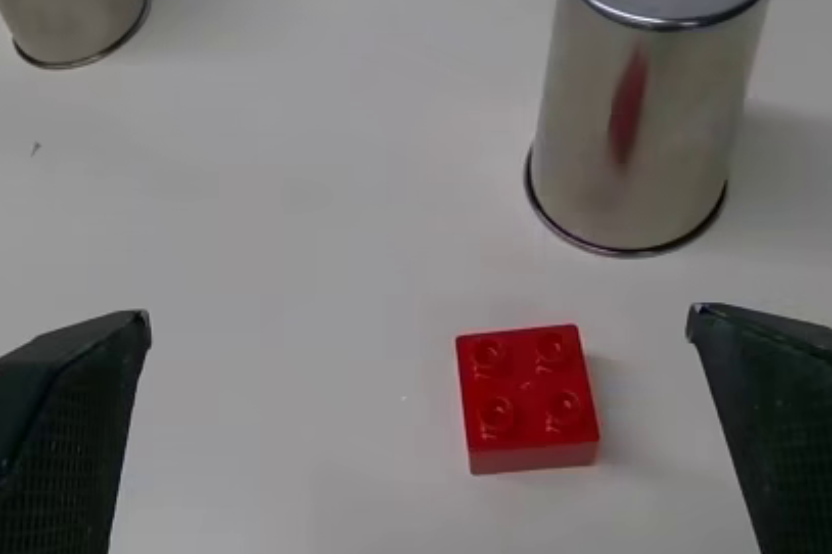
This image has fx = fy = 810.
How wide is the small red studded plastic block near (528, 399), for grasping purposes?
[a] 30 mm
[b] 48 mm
[a] 30 mm
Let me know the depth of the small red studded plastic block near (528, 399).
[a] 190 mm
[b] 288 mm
[a] 190 mm
